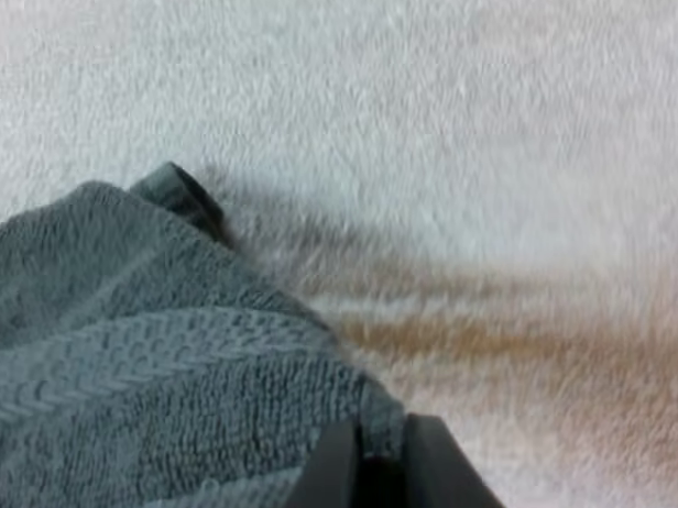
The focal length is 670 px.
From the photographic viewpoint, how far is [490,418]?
0.271m

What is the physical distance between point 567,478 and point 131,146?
0.854 feet

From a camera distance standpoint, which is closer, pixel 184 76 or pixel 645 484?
pixel 645 484

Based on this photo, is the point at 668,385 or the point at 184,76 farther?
the point at 184,76

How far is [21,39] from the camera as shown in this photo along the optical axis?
0.392 metres

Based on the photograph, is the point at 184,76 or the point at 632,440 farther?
the point at 184,76

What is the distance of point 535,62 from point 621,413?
0.479 ft

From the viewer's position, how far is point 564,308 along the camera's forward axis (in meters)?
0.266

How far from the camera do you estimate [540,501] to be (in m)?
0.261

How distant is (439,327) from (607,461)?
0.267 ft

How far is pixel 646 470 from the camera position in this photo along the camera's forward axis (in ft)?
0.816

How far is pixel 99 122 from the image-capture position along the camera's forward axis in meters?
0.363

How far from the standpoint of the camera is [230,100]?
0.334 m

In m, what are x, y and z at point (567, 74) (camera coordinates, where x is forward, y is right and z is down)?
(0.276, 0.093, -0.074)

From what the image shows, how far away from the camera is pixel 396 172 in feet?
0.976

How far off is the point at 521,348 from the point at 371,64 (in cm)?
14.3

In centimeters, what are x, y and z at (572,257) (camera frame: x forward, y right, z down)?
(26.7, 9.3, 0.2)

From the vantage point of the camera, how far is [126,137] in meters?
0.355

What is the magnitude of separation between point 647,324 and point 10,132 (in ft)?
1.127

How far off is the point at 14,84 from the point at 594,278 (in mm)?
329

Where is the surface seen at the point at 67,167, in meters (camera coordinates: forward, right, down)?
(0.367, -0.146, -0.046)
